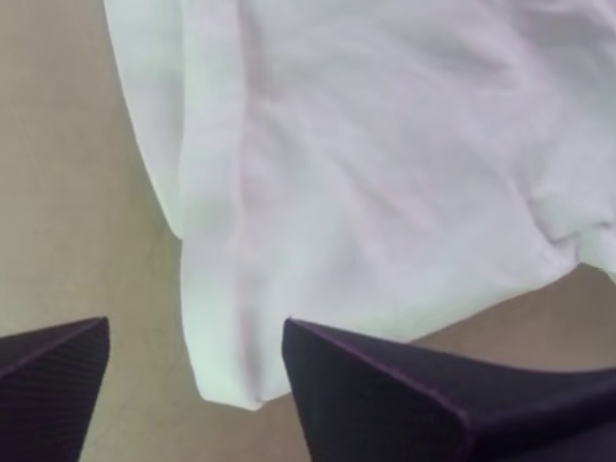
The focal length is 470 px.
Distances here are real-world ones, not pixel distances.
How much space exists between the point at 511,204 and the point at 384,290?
63mm

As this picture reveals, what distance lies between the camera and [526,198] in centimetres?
17.6

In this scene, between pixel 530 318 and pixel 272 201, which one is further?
pixel 530 318

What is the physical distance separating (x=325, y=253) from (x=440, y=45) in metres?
0.090

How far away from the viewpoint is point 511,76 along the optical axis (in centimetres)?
17.5

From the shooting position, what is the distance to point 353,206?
158mm

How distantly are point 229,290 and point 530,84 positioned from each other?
150 millimetres

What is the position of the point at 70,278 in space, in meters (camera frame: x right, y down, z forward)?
(-0.080, 0.017, 0.143)

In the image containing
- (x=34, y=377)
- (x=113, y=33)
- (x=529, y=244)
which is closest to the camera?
(x=34, y=377)

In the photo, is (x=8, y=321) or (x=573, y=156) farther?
(x=573, y=156)

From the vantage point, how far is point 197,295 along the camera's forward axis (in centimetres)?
13.9

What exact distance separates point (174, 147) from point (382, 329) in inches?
3.82

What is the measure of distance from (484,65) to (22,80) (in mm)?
173

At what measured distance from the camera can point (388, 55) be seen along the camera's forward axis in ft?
0.516

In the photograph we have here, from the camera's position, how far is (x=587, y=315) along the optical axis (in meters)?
0.223

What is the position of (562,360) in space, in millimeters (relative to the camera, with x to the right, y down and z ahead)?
(144, 70, 222)

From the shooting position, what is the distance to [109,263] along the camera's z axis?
0.481 ft

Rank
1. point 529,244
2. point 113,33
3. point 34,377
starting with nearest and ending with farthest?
point 34,377, point 113,33, point 529,244

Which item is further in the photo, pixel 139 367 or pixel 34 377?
pixel 139 367

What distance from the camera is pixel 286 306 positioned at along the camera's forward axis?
15.5 centimetres

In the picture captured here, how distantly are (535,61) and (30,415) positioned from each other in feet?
0.712

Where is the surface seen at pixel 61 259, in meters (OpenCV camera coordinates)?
(-0.083, 0.010, 0.141)

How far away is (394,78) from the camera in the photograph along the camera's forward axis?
15.8cm
